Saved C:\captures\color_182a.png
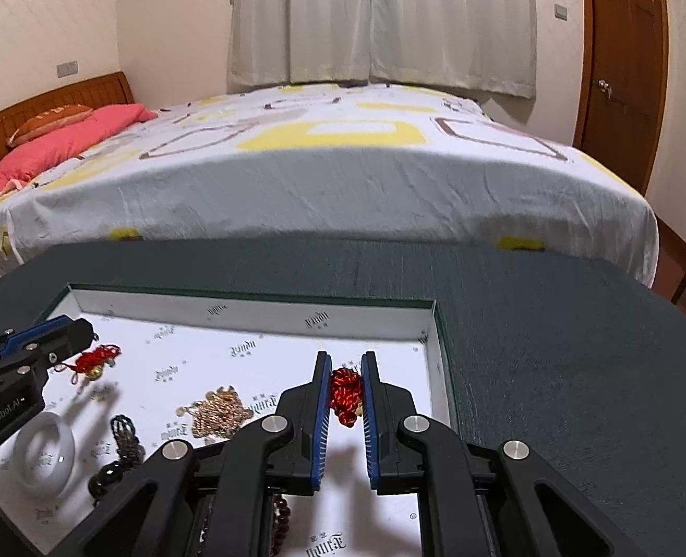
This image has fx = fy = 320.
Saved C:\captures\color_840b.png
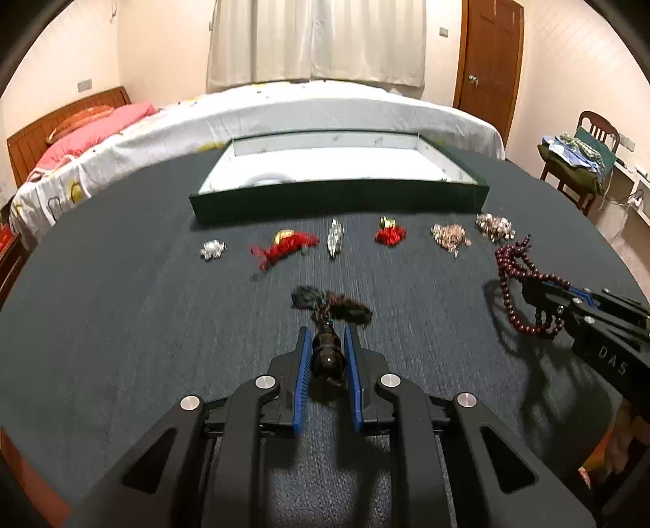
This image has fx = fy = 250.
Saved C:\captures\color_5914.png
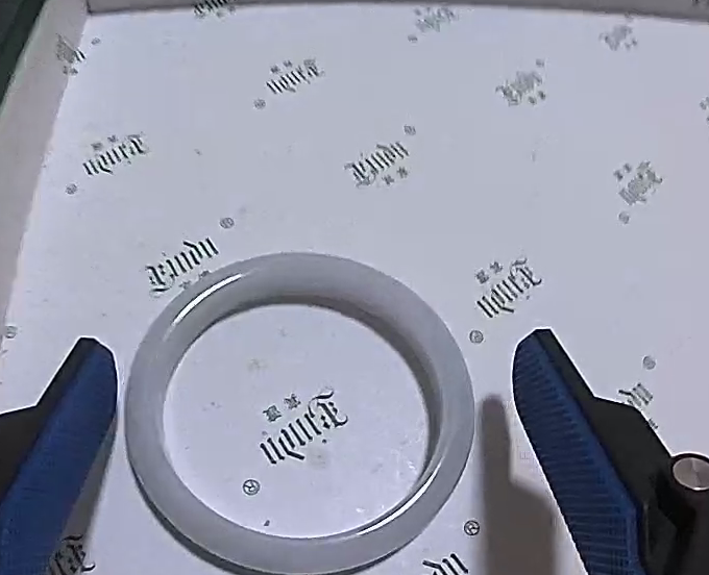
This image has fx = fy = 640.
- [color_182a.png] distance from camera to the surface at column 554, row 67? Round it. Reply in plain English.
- Along the camera's viewing axis, the surface at column 554, row 67 is 1.21 m out.
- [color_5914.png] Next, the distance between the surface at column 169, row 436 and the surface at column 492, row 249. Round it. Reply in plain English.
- As the crow flies, the surface at column 169, row 436 to the surface at column 492, row 249 is 0.09 m.
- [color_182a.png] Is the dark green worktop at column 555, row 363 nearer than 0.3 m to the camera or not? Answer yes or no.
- Yes
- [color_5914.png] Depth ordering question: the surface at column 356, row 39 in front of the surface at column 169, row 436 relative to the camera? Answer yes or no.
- No
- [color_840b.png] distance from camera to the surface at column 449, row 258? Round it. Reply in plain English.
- The camera is separated from the surface at column 449, row 258 by 0.20 m.
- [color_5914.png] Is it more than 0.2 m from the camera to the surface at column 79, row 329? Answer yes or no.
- No
